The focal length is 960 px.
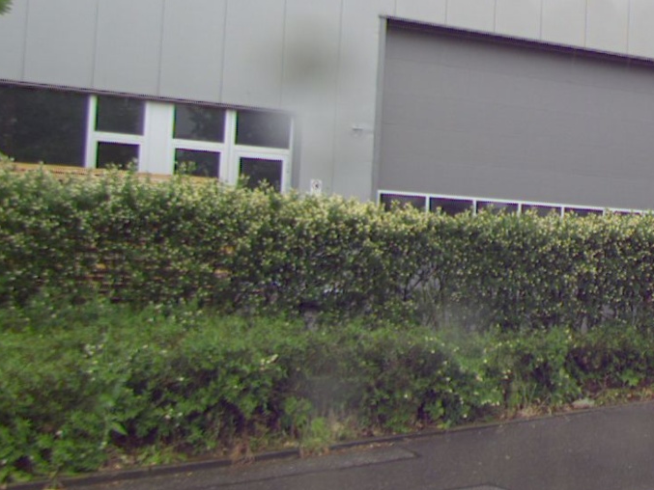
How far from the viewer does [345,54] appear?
1766 centimetres

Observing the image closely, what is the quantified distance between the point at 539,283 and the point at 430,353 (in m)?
1.61

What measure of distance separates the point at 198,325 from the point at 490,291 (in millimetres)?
2408

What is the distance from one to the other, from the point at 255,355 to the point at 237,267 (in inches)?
60.2

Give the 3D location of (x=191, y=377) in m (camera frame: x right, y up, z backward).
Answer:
(-0.80, -0.79, -6.34)

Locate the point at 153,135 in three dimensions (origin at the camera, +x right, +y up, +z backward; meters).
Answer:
(-2.79, 1.76, -17.08)

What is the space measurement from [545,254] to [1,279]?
4166 millimetres

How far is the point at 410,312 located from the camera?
808 cm

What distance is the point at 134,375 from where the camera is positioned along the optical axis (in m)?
6.36

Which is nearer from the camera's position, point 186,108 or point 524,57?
point 186,108

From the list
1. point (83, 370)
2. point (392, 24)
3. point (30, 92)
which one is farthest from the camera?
point (392, 24)

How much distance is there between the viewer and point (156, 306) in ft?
24.2

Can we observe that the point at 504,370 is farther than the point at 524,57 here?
No

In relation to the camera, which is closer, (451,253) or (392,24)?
(451,253)

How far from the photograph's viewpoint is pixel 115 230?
25.2ft

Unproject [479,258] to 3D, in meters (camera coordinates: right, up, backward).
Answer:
(1.29, -0.12, -8.10)

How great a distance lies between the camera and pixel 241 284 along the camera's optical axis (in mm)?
7960

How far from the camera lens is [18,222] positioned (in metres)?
7.53

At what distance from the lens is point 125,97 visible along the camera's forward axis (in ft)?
55.8

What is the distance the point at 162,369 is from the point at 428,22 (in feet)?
43.2

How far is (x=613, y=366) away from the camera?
7823 millimetres

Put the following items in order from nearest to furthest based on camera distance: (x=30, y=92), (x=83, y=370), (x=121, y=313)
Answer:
(x=83, y=370) < (x=121, y=313) < (x=30, y=92)

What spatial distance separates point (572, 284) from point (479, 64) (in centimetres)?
1118
